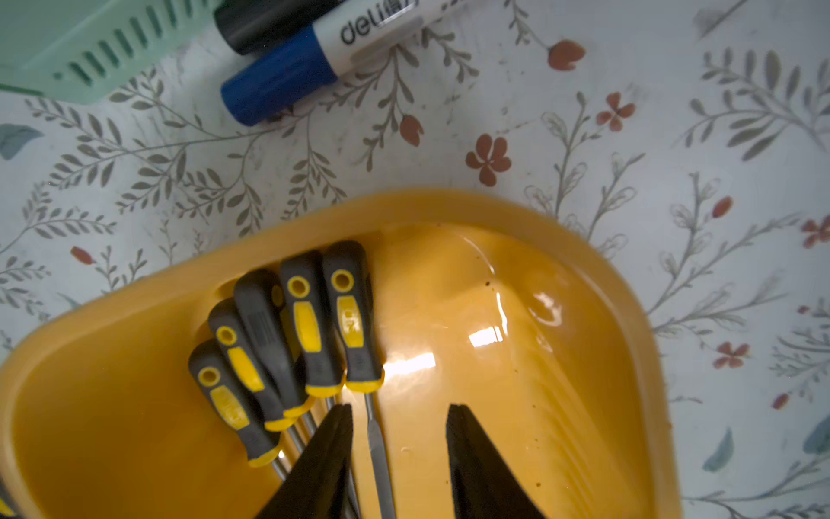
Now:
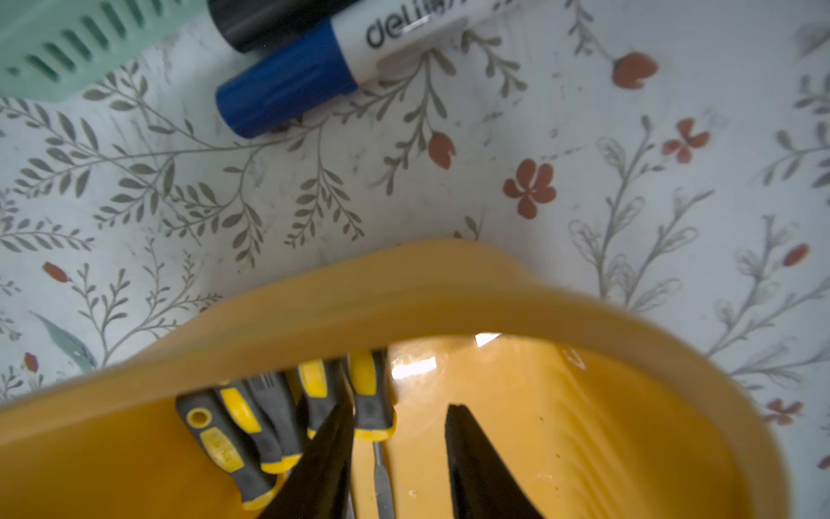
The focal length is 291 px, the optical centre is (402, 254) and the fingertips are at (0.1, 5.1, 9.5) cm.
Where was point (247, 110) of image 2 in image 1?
[246, 100]
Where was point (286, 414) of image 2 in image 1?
[286, 369]
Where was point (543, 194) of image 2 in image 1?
[500, 164]
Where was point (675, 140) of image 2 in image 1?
[607, 111]
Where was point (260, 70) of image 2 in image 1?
[256, 67]
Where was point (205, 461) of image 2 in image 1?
[215, 418]
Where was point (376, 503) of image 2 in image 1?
[371, 460]
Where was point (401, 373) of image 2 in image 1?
[388, 333]
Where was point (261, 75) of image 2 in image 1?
[257, 71]
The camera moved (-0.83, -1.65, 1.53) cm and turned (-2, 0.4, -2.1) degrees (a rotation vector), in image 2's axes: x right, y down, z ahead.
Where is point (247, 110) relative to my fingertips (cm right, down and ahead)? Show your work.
Same point in image 1: (246, 100)
Lens distortion: small, but non-square pixels can throw off triangulation
Estimated depth ≈ 8.1 cm
Right of the camera ≈ -4.3 cm
Down from the camera ≈ -3.8 cm
Offset = (right, down, depth) - fingertips = (-4.3, -3.8, 8.1) - (0.1, 5.1, 9.5) = (-4.4, -8.9, -1.4) cm
Is that point where the fingertips would close? no
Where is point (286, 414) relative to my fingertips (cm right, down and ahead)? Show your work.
Same point in image 1: (286, 369)
Lens distortion: small
With the camera's turn undone = (286, 369) rotated by (2, -0.4, 2.1) degrees = (281, 353)
Disparity in y = 353 - 414 = -61 px
Pixels from centre = 353 - 254 = 99 px
Depth = (focal length * move down - pixels from centre * move ahead) / disparity = (291 * (-1.65) - 99 * 1.53) / (-61) = (-480.15 - 151.47) / (-61) = -631.62 / (-61) = 10.4 cm
Right of the camera ≈ -4.1 cm
Down from the camera ≈ 5.4 cm
Offset = (right, down, depth) - fingertips = (-4.1, 5.4, 10.4) - (0.1, 5.1, 9.5) = (-4.2, 0.3, 0.9) cm
Is that point where the fingertips would close? maybe
